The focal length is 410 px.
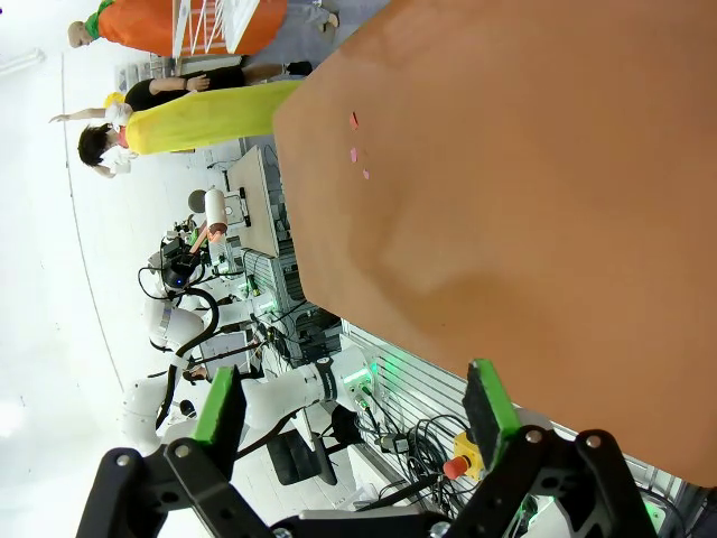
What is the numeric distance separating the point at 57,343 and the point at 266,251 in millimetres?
2270

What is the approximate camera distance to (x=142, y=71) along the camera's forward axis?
2.93 meters

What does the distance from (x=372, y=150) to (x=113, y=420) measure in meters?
3.55

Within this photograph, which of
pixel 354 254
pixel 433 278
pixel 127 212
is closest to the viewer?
pixel 433 278

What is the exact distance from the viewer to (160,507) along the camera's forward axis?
3.58 inches

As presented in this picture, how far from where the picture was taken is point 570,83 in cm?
32.2

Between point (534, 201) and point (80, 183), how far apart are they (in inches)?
140.48

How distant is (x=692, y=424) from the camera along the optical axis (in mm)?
268

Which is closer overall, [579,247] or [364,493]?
[579,247]

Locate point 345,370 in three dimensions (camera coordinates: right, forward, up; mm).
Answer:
(-38, 1115, -262)

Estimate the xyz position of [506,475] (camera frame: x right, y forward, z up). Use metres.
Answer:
(0.035, 0.083, -0.047)

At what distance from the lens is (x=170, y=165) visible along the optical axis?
314.5 centimetres

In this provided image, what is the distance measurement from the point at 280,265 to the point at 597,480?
2.08 m

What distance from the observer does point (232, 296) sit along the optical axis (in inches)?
112.15

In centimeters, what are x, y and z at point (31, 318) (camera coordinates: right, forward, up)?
(-280.0, 265.1, -35.9)

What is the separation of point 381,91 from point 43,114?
357.4 cm

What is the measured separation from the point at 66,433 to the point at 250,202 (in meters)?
2.76

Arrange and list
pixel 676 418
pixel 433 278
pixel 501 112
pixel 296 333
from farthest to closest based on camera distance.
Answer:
pixel 296 333
pixel 433 278
pixel 501 112
pixel 676 418

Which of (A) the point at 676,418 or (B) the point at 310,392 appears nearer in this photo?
(A) the point at 676,418

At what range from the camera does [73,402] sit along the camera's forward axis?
283.7cm

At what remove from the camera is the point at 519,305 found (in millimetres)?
470

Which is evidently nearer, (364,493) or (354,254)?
(354,254)

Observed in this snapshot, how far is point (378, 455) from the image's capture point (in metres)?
1.30
